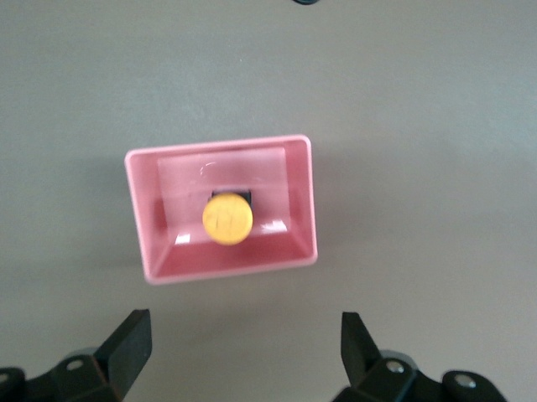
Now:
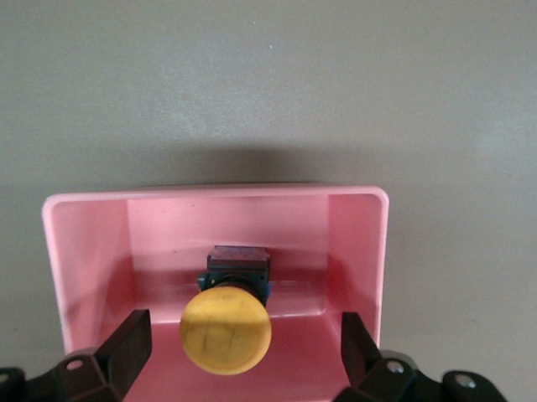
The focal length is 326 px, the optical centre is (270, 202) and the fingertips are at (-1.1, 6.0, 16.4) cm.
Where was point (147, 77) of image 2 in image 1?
[164, 84]
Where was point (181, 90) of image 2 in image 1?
[187, 91]
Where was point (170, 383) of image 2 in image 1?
[196, 266]
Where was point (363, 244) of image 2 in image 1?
[301, 172]
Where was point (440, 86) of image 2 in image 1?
[349, 78]
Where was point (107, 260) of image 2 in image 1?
[152, 197]
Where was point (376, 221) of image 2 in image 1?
[306, 157]
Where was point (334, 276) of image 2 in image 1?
[292, 202]
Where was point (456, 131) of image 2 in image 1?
[361, 106]
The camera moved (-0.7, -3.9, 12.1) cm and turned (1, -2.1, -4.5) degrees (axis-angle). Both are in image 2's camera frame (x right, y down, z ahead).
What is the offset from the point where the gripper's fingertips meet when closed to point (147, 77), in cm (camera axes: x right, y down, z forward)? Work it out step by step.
In image 1: (164, 84)
Lens distortion: small
Without the rotation = (164, 84) rotated by (-1, 2.1, 4.5) degrees = (187, 84)
Shift in x = 187 − 147 = 40 px
Pixels from centre = 187 − 270 = -83 px
Depth = (focal length × move right − pixels from centre × move ahead) ÷ shift = (326 × (-0.7) − (-83) × 12.1) ÷ 40 = (-228.2 − (-1004.3)) ÷ 40 = 776.1 ÷ 40 = 19.4 cm
Right of the camera ≈ -7.4 cm
Down from the camera ≈ -7.5 cm
From the fingertips = (right, down, depth) − fingertips = (-7.4, -7.5, 19.4) − (-1.1, 6.0, 16.4) = (-6.3, -13.5, 3.0) cm
Between the fingers? no
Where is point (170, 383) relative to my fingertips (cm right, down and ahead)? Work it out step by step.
In image 1: (196, 266)
Lens distortion: small
Without the rotation = (196, 266) rotated by (-1, 2.1, 4.5) degrees = (203, 266)
Shift in y = 266 − 383 = -117 px
Pixels from centre = 266 − 202 = 64 px
Depth = (focal length × move down − pixels from centre × move ahead) ÷ shift = (326 × (-3.9) − 64 × 12.1) ÷ (-117) = (-1271.4 − 774.4) ÷ (-117) = -2045.8 ÷ (-117) = 17.5 cm
Right of the camera ≈ -5.4 cm
Down from the camera ≈ 9.9 cm
From the fingertips = (right, down, depth) − fingertips = (-5.4, 9.9, 17.5) − (-1.1, 6.0, 16.4) = (-4.3, 3.9, 1.1) cm
Between the fingers? no
